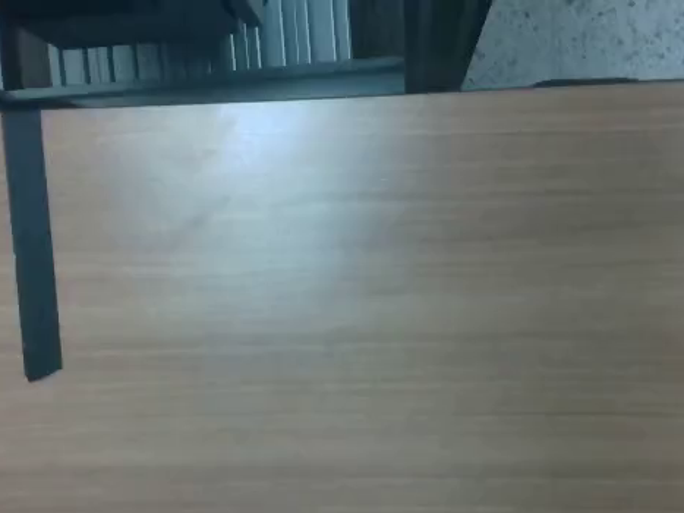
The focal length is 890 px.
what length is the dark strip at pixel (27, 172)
Probably 6.1 inches.
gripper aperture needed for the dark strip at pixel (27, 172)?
About 0.9 inches, judging by the image.
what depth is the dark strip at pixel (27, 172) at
That's 20.6 inches.
